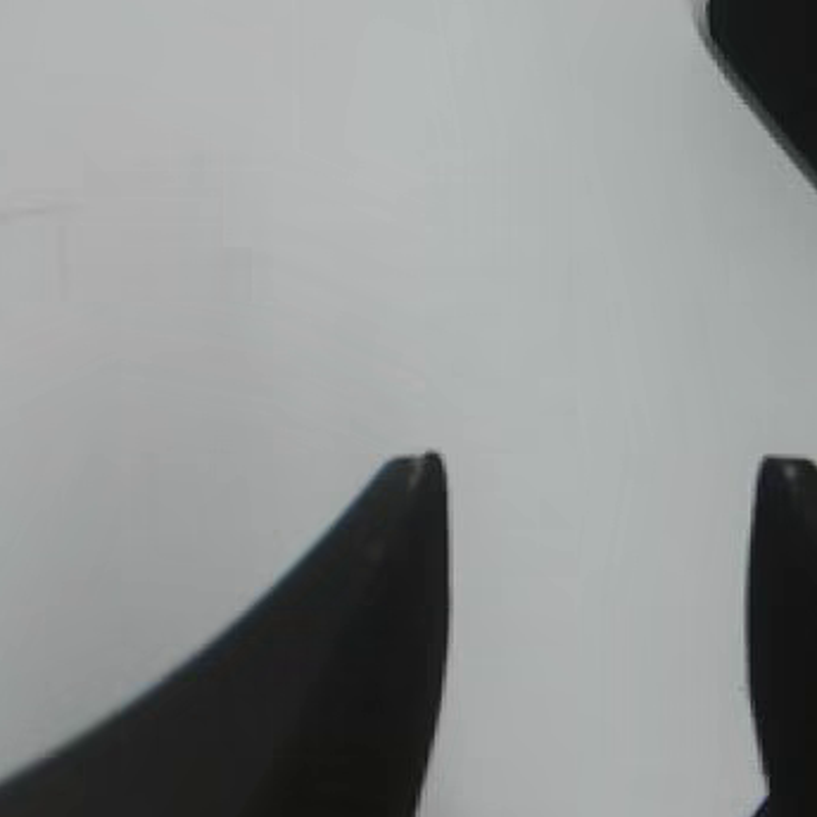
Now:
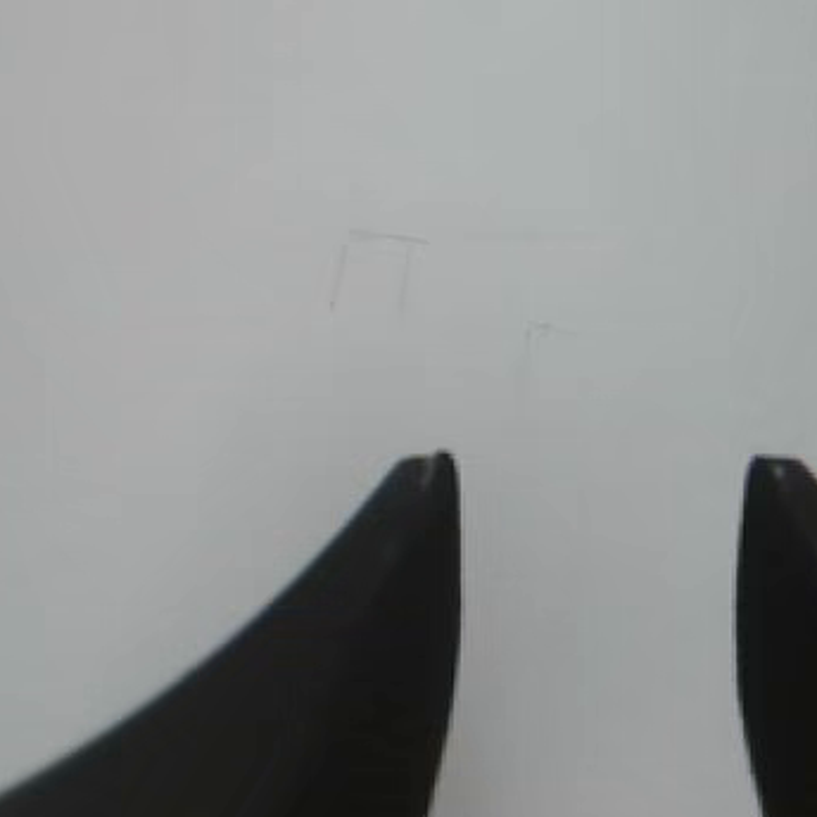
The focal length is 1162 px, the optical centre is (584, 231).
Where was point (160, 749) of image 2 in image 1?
on the gripper
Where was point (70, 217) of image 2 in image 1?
out of view
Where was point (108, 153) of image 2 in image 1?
out of view
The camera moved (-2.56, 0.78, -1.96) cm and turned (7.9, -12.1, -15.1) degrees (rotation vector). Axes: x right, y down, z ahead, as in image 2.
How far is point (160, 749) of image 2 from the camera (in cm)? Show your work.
In image 1: it moves with the camera, so can't triangulate
Depth by eye: about 6.8 cm
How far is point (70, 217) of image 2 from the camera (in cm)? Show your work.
In image 1: out of view, so can't triangulate
Depth by eye: about 41.4 cm
